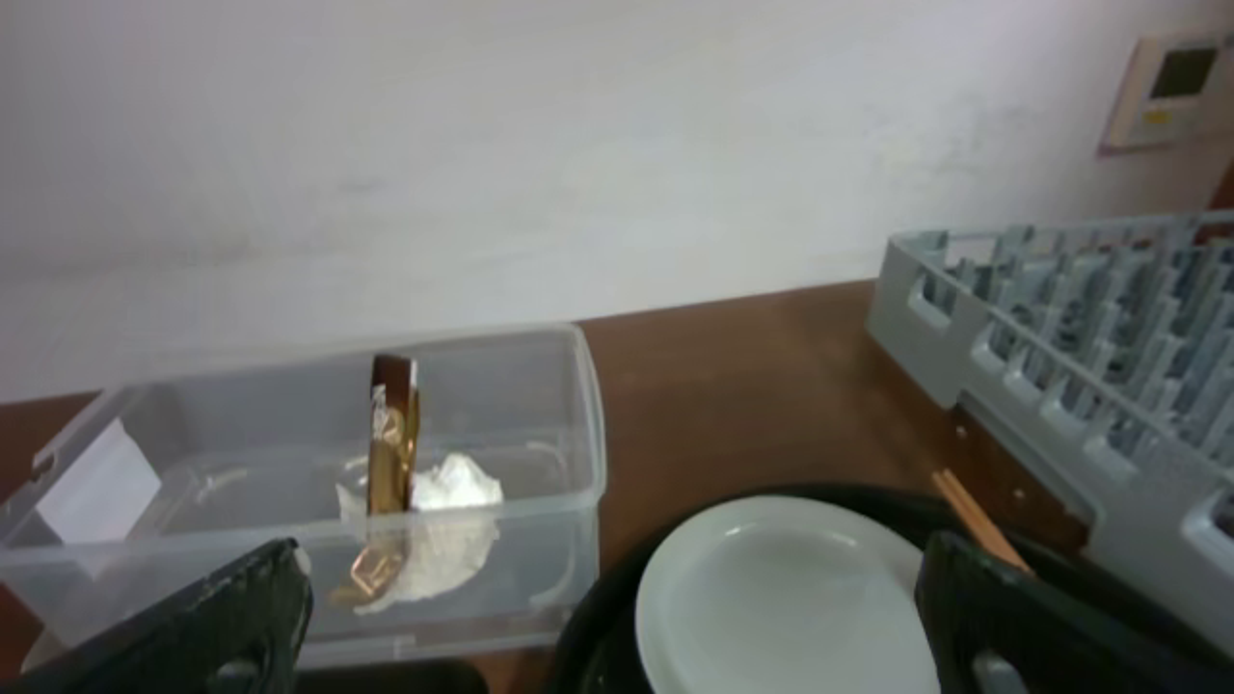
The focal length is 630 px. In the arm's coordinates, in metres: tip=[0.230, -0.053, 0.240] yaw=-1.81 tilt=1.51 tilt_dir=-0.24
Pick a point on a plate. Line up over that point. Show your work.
Plate: pixel (774, 610)
Going straight down, the gripper lands: below the image
Gap right in the image ≈ 0.090 m
Gap up in the image ≈ 0.178 m
Image right, in the arm's axes = (cos(yaw), sin(yaw)) = (cos(-1.81), sin(-1.81)) = (-0.237, -0.972)
Image up, in the arm's axes = (-sin(yaw), cos(yaw)) = (0.972, -0.237)
Move = gap right × image right + gap up × image up = 0.090 × (-0.237, -0.972) + 0.178 × (0.972, -0.237) = (0.152, -0.130) m
Target = tip + move = (0.230, -0.053) + (0.152, -0.130) = (0.382, -0.183) m
Length of the move = √(0.152² + (-0.130)²) = 0.200 m
Lined up to begin with (within 0.02 m)? 0.200 ≥ 0.02, so no
